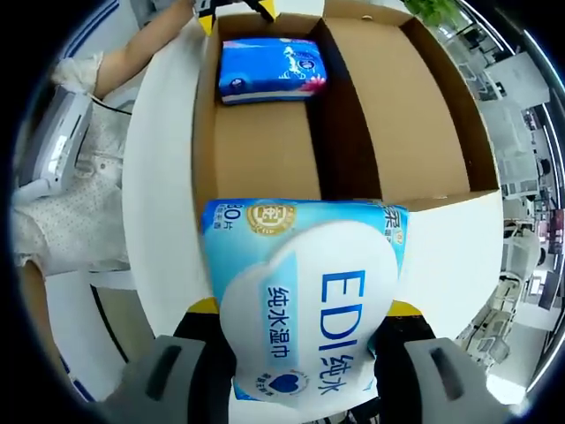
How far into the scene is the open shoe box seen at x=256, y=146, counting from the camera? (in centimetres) 22.0 centimetres
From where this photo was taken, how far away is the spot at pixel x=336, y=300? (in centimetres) 6.4 centimetres
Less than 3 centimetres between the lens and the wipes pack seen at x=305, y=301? No
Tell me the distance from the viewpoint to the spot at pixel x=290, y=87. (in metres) 0.189 metres
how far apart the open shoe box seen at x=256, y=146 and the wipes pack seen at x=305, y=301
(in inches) 8.1 inches
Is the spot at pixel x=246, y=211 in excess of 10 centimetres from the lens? No
